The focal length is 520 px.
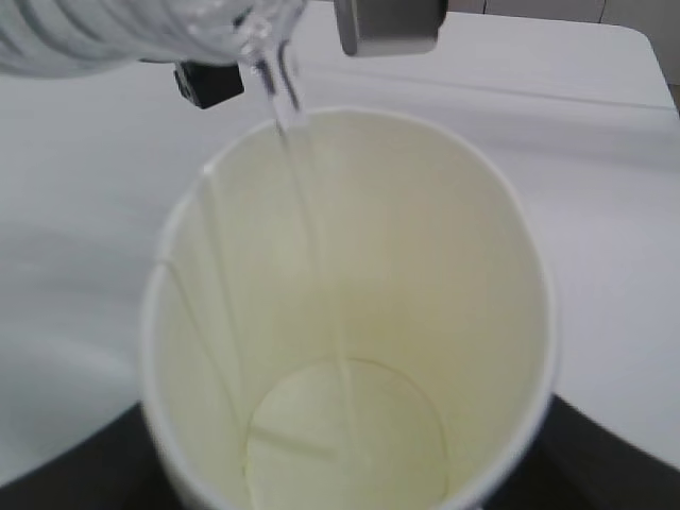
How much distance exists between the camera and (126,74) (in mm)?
408

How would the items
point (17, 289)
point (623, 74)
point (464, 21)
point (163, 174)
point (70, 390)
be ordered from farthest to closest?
point (464, 21) → point (623, 74) → point (163, 174) → point (17, 289) → point (70, 390)

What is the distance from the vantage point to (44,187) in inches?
11.84

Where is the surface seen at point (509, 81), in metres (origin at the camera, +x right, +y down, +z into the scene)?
(0.123, -0.113, 0.381)

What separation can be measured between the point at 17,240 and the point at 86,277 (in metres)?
0.053

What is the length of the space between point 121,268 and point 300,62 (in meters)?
0.239

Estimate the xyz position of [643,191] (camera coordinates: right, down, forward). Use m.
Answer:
(0.161, -0.024, 0.281)

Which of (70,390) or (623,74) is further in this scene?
(623,74)

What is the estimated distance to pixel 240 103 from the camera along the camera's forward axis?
0.368 meters

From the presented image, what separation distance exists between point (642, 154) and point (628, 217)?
0.209ft

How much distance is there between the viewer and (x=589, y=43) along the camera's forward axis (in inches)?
16.76

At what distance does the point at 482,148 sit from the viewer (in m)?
0.318

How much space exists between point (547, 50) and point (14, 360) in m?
0.411

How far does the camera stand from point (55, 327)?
8.82 inches

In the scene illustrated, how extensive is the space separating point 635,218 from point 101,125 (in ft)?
1.069

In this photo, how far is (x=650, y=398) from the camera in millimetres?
191

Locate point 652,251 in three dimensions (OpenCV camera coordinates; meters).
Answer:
(0.147, 0.006, 0.247)

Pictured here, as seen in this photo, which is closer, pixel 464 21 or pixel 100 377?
pixel 100 377

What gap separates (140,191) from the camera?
0.968ft

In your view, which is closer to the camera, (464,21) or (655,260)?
(655,260)

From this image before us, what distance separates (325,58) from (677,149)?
0.832 ft

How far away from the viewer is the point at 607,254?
9.73 inches

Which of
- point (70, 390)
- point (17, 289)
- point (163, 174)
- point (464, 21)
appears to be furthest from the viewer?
point (464, 21)
